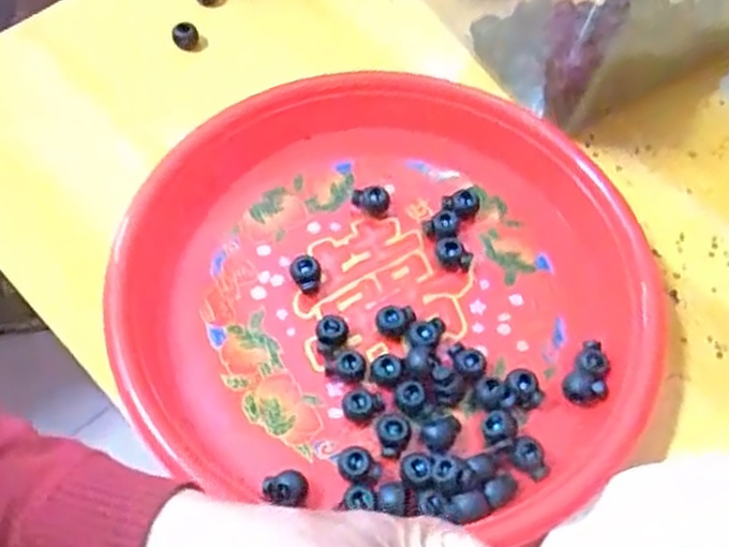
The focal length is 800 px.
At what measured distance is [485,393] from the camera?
361mm

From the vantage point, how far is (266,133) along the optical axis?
0.425m

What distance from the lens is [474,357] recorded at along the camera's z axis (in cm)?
36.9

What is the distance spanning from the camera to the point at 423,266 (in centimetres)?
40.5

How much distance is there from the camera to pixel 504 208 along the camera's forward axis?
425mm

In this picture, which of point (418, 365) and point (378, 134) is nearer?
point (418, 365)

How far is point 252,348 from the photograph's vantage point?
377 mm

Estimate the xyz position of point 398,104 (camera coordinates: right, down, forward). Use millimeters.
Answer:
(18, -92, 433)

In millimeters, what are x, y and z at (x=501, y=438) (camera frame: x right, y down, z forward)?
(60, 72, 351)

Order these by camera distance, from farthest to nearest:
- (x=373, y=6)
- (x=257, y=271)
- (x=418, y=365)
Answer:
1. (x=373, y=6)
2. (x=257, y=271)
3. (x=418, y=365)

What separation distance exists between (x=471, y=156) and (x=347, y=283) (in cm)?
10.2

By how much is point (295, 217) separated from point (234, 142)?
51mm

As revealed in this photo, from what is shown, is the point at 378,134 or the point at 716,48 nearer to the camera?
the point at 378,134

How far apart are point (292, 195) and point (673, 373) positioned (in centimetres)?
21.0

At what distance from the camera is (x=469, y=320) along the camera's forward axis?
1.293 ft

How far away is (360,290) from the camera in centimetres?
39.7

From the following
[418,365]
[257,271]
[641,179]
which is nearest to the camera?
[418,365]

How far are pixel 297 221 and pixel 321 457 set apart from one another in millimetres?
126

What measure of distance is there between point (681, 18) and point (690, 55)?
2.3 cm

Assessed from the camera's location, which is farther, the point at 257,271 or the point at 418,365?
the point at 257,271

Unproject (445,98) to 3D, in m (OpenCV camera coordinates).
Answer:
(0.044, -0.095, 0.430)

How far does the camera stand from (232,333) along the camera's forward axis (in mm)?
379

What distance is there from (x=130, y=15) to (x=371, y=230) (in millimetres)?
212
